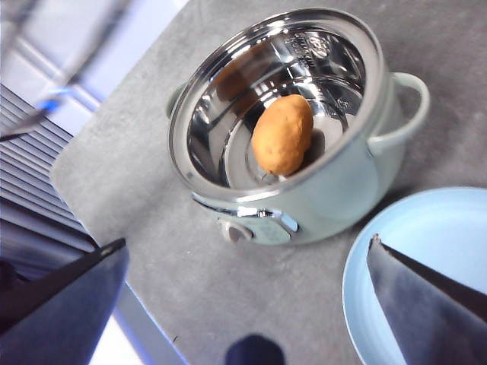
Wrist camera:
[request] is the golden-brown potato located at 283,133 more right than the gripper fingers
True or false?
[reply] True.
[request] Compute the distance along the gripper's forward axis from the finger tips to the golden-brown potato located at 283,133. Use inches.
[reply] 9.4 inches.
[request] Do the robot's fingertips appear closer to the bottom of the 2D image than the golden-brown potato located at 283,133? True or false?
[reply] True.
